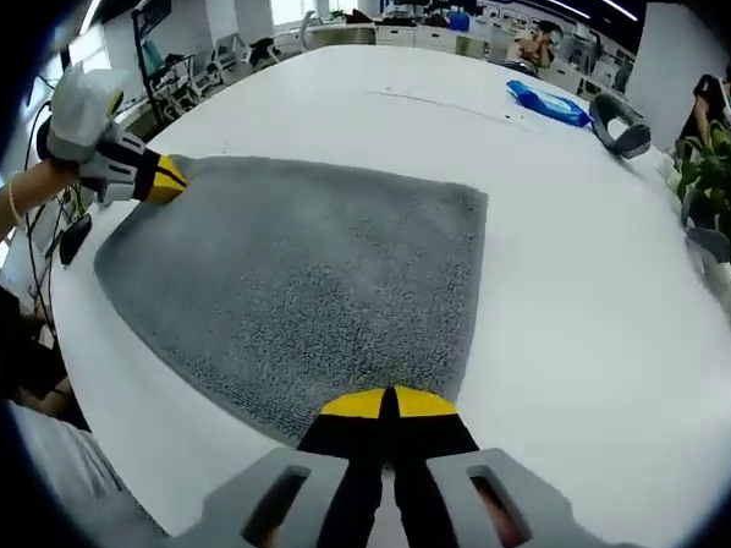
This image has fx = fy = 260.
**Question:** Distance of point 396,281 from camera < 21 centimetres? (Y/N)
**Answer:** Y

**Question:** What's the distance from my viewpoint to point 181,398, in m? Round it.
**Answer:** 0.12

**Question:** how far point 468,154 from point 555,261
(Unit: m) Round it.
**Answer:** 0.14

